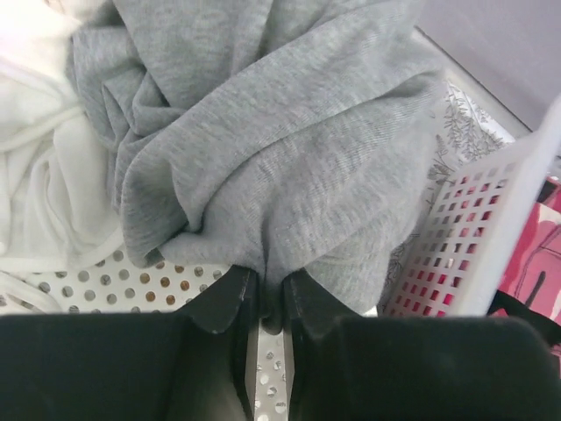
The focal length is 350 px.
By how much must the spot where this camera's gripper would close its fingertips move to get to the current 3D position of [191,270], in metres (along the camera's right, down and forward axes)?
(-0.049, 0.017, 0.062)

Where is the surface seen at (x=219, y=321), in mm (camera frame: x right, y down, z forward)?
(-11, 23, 72)

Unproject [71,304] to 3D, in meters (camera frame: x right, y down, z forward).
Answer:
(-0.115, 0.052, 0.194)

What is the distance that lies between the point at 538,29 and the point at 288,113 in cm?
27.7

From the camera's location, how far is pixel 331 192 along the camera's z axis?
11.4cm

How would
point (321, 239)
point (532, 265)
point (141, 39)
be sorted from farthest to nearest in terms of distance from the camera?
point (532, 265)
point (141, 39)
point (321, 239)

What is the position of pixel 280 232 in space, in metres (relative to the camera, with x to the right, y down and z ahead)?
(0.002, 0.006, 0.113)

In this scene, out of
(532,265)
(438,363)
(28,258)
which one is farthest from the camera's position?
(532,265)

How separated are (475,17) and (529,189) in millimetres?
174

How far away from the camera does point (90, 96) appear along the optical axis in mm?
170

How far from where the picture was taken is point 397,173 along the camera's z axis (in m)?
0.12

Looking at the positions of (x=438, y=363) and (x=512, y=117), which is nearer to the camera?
(x=438, y=363)

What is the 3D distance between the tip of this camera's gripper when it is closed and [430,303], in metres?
0.11

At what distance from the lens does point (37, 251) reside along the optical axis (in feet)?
0.61

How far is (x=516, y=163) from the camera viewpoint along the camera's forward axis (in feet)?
0.57

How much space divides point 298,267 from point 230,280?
23 millimetres

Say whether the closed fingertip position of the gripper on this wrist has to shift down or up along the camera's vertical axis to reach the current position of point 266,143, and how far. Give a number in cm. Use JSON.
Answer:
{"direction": "up", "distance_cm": 4.1}

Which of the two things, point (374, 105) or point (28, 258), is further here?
point (28, 258)

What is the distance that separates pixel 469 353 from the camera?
3.1cm

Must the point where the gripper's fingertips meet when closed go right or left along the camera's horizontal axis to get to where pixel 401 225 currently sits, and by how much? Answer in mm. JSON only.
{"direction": "right", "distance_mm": 49}

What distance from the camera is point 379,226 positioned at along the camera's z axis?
0.12 m

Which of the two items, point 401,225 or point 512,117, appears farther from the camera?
point 512,117

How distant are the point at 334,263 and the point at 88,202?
0.14 meters

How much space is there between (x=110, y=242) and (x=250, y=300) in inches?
5.38

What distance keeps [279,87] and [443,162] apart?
202 millimetres

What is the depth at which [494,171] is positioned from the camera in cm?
19.6

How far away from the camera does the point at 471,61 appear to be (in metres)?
0.27
